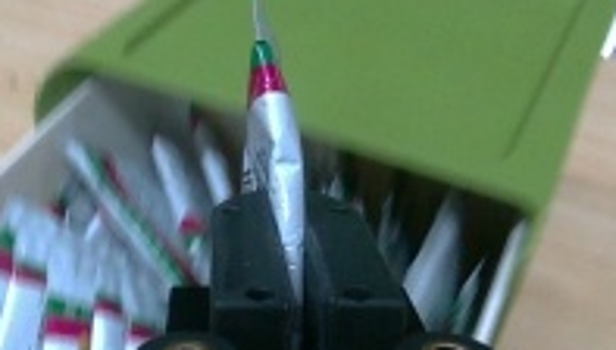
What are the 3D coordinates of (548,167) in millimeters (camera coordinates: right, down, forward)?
(55, -1, 167)

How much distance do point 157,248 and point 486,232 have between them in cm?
8.8

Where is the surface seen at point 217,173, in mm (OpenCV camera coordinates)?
(-29, 0, 213)

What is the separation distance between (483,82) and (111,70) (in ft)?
0.343

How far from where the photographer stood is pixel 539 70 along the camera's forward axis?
0.201 m

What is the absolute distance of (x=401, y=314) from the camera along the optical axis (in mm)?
77

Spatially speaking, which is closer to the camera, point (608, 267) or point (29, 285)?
point (29, 285)

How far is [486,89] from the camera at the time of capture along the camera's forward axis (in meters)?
0.193

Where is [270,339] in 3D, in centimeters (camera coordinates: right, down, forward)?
(-0.4, 1.9, 7.7)

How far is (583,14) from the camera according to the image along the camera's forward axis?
22.3cm

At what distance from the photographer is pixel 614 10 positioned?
0.741 ft

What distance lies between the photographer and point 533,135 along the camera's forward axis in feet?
0.577

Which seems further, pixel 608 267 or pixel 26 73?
pixel 26 73

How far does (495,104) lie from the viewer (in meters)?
0.188

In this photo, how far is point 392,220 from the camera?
196mm

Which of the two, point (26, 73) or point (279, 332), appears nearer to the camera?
point (279, 332)

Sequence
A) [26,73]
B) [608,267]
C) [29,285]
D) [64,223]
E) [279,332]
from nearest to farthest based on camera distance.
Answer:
[279,332]
[29,285]
[64,223]
[608,267]
[26,73]

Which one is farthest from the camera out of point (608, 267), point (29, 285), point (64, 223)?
point (608, 267)

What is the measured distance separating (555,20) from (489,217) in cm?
7.5

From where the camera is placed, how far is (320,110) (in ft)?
0.602

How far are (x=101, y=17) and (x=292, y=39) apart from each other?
304 millimetres

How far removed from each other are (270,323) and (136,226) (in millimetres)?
124

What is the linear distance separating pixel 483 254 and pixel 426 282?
2.5cm
